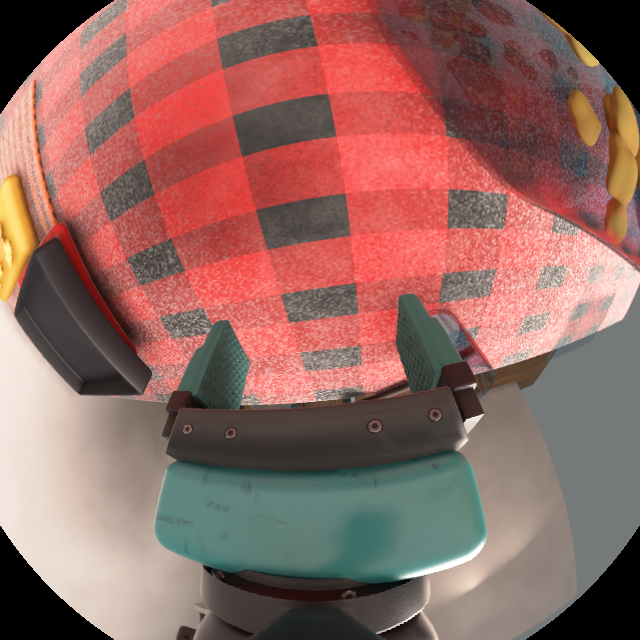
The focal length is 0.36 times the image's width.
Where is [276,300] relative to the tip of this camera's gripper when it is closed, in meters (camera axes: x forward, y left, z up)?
(0.097, 0.041, 0.027)

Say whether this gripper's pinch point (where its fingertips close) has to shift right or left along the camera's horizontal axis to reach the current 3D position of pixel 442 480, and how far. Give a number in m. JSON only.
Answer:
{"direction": "right", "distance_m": 0.032}

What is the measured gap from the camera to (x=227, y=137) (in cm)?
12.9

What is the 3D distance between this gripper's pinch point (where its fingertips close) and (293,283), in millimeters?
98

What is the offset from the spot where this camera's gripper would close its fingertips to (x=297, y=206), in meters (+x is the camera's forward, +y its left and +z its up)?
(0.039, 0.016, 0.099)

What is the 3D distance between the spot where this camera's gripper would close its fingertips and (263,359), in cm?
17.4

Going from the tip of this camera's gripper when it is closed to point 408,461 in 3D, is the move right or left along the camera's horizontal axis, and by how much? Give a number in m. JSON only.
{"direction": "right", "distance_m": 0.026}

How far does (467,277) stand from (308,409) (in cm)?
22.9

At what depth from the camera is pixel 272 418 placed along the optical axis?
64mm

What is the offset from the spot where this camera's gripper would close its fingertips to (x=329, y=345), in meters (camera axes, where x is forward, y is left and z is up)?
(0.138, -0.014, -0.023)

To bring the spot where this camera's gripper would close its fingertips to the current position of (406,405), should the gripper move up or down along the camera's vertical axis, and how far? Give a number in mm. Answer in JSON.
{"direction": "down", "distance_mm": 17}

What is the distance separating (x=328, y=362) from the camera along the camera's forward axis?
0.288 m

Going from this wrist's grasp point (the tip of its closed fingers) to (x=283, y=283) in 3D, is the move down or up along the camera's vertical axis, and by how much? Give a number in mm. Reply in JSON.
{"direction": "up", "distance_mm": 42}

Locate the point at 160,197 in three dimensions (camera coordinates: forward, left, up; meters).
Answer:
(0.153, 0.146, 0.112)

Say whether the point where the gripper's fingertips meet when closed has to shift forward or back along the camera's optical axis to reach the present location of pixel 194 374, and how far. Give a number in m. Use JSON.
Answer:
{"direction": "back", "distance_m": 0.039}

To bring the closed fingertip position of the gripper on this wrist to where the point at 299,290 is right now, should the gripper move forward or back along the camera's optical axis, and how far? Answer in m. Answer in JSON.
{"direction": "forward", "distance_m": 0.090}

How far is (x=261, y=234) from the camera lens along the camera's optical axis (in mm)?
184

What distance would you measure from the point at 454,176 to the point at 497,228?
0.076 meters

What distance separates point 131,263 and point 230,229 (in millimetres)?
135

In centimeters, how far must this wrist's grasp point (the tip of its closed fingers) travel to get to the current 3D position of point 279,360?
16.8
